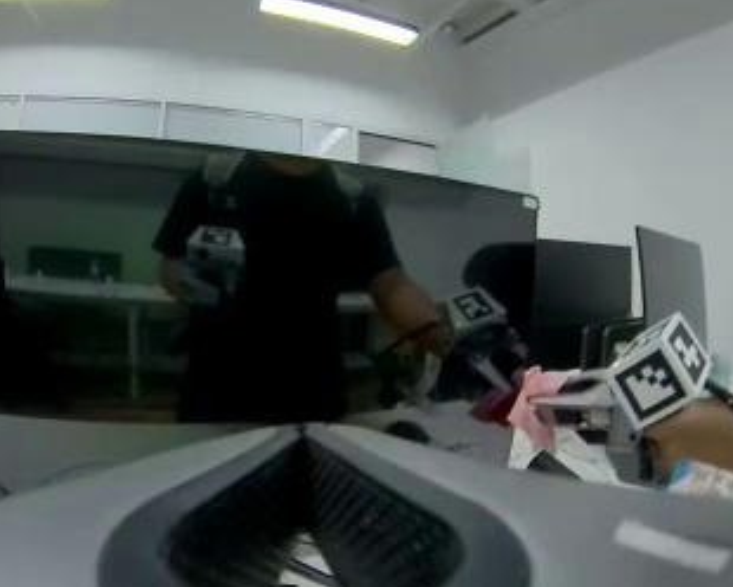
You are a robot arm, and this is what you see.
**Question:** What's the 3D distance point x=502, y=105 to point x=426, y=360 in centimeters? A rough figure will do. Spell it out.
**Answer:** Three hundred forty-four centimetres

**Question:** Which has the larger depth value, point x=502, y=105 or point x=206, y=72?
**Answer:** Point x=502, y=105

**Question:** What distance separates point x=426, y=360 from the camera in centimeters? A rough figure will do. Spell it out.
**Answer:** Thirty-six centimetres

